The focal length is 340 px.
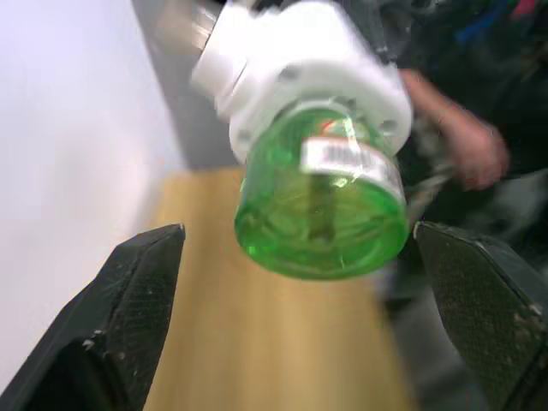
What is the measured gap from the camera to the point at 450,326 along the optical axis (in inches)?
3.33

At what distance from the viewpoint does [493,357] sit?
0.069m

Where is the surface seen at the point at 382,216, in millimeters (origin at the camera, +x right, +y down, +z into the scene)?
(30, 3, 93)

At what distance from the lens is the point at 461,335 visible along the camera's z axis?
80 mm

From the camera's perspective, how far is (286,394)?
0.291 m

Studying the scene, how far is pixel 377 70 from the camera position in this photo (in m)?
0.107

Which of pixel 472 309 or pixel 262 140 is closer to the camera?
pixel 472 309

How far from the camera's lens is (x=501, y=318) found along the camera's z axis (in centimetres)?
6.6

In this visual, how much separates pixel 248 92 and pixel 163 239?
5.2 centimetres

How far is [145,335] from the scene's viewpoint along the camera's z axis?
7.1 cm

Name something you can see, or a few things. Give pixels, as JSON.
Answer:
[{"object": "bottle", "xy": [320, 200]}]

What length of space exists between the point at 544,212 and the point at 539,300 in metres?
1.060

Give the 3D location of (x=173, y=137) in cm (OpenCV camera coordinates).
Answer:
(-22.7, -15.2, 77.1)

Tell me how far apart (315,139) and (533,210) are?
3.417 feet

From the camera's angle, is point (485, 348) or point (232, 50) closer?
point (485, 348)

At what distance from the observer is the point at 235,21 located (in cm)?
10.8

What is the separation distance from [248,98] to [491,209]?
3.192ft

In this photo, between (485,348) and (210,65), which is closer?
(485,348)
